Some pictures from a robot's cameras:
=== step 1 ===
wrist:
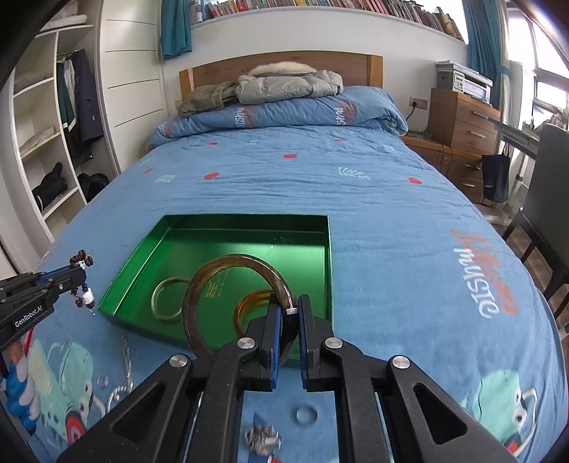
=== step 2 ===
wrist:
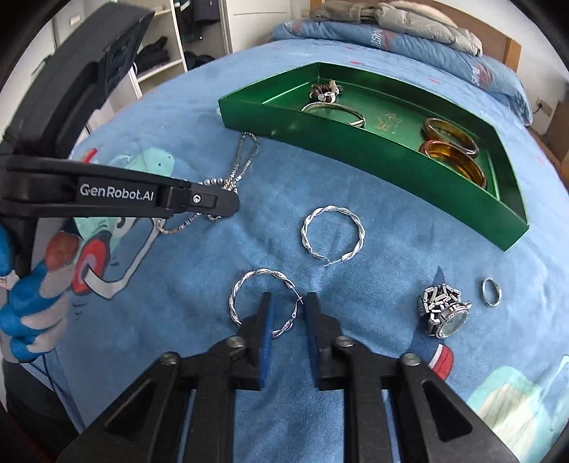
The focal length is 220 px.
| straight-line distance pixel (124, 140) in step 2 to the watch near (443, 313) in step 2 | 43.3 cm. |
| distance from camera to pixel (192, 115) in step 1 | 105.0 cm. |
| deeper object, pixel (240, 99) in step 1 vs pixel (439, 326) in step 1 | Pixel (240, 99) in step 1. |
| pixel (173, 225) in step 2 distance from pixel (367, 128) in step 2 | 20.1 cm. |
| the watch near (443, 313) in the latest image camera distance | 9.3 cm. |
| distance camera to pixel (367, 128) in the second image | 19.2 cm. |
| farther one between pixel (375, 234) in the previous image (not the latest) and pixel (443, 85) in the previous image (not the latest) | Pixel (443, 85) in the previous image (not the latest). |
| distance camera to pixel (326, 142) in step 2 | 15.8 cm. |
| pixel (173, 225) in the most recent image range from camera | 14.9 cm. |
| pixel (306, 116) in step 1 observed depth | 102.7 cm. |
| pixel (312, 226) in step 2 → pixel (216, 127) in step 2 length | 17.2 cm. |
